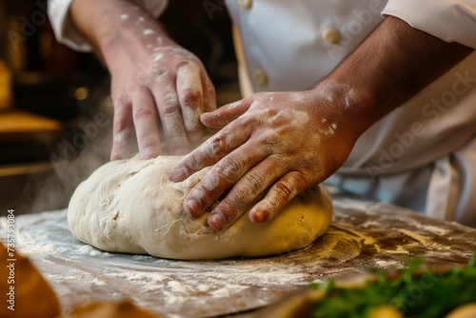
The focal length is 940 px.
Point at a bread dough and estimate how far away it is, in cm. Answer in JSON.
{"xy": [165, 223], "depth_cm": 92.8}
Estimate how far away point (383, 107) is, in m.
0.971
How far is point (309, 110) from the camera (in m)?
0.935
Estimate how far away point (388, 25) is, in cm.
95.7
